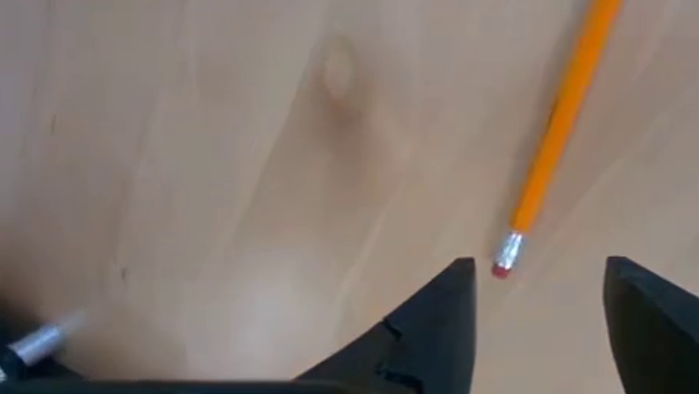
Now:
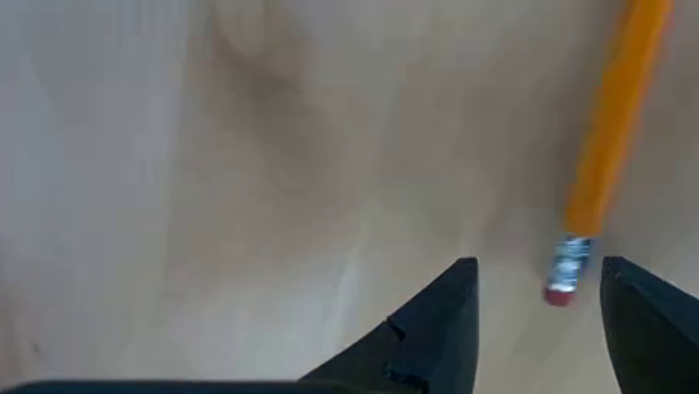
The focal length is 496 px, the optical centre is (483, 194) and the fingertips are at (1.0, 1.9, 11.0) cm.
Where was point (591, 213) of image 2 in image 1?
[528, 218]
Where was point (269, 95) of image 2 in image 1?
[344, 127]
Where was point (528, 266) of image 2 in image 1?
[483, 251]
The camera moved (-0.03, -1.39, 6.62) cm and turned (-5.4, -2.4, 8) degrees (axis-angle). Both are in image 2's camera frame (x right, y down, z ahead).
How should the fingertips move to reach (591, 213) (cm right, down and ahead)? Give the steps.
Same point in image 1: (528, 218)
Lens distortion: small
Corrected for the turn = (528, 218) rotated by (5.4, 2.4, -8) degrees = (549, 163)
Shift in y = 163 - 213 = -50 px
Pixels from centre = 163 - 194 = -31 px
Depth = (focal length * move down - pixels from centre * move ahead) / shift = (496 * (-1.39) - (-31) * 6.62) / (-50) = (-689.44 - (-205.22)) / (-50) = -484.22 / (-50) = 9.7 cm
Right of the camera = (x - centre x) * depth / focal length = (591 - 483) * 9.7 / 496 = 2.1 cm
Down from the camera = (y - centre y) * depth / focal length = (213 - 194) * 9.7 / 496 = 0.4 cm
From the fingertips = (right, down, depth) - fingertips = (2.1, 0.4, 9.7) - (1.0, 1.9, 11.0) = (1.1, -1.5, -1.3) cm
If I closed now, would that point be between the fingertips? no
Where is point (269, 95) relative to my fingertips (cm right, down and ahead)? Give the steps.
Same point in image 1: (344, 127)
Lens distortion: small
Corrected for the turn = (344, 127) rotated by (5.4, 2.4, -8) degrees = (353, 99)
Shift in x = 353 - 269 = 84 px
Pixels from centre = 353 - 483 = -130 px
Depth = (focal length * move right - pixels from centre * move ahead) / shift = (496 * (-0.03) - (-130) * 6.62) / 84 = (-14.88 - (-860.6)) / 84 = 845.72 / 84 = 10.1 cm
Right of the camera = (x - centre x) * depth / focal length = (269 - 483) * 10.1 / 496 = -4.4 cm
Down from the camera = (y - centre y) * depth / focal length = (95 - 194) * 10.1 / 496 = -2.0 cm
From the fingertips = (right, down, depth) - fingertips = (-4.4, -2.0, 10.1) - (1.0, 1.9, 11.0) = (-5.4, -3.9, -0.9) cm
If I closed now, would that point be between the fingertips? no
